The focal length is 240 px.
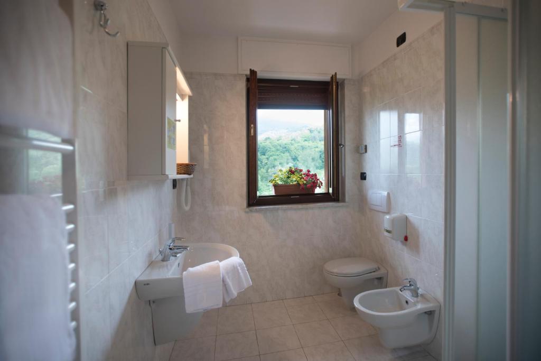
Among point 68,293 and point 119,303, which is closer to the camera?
point 68,293

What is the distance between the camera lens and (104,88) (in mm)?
948

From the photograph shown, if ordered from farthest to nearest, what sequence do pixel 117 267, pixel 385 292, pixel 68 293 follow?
pixel 385 292
pixel 117 267
pixel 68 293

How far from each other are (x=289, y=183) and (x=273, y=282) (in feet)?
3.44

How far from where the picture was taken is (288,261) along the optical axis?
2.50m

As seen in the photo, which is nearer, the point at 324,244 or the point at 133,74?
the point at 133,74

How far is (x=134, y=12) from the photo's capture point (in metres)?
1.22

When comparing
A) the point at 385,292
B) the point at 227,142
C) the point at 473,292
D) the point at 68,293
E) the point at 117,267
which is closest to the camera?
the point at 68,293

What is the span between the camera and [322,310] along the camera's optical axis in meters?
2.29

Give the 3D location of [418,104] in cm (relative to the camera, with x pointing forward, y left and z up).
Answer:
(183, -114, 58)

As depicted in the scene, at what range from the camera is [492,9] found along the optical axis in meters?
0.80

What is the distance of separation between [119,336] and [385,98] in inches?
99.4

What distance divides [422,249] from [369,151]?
1.07 m

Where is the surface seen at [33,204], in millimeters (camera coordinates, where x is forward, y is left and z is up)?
(390, 387, -39)

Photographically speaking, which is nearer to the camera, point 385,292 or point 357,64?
point 385,292

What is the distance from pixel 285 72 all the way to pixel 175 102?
1.44 m

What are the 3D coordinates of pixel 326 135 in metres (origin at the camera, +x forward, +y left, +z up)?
(2.75, -0.65, 0.52)

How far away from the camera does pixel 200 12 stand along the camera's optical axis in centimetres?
204

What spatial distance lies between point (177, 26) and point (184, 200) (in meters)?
1.59

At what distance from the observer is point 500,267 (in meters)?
0.80

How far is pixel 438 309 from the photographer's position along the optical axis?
167 centimetres

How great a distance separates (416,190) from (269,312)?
1695mm

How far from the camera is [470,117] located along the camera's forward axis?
82 cm
